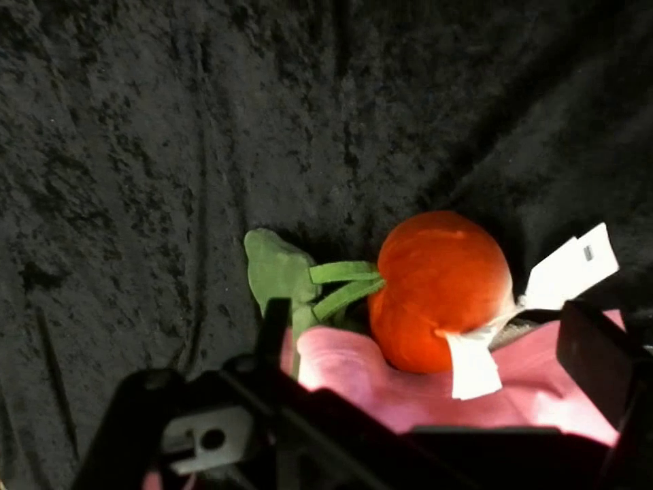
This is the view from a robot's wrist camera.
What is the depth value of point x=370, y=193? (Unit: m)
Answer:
0.294 metres.
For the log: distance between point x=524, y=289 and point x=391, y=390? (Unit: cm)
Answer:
10.5 centimetres.
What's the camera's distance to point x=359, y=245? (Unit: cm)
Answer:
31.0 centimetres.
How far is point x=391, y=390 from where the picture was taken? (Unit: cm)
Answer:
22.4 centimetres.
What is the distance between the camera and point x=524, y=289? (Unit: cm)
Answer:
27.6 centimetres.
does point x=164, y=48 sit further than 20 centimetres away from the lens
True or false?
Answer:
True.
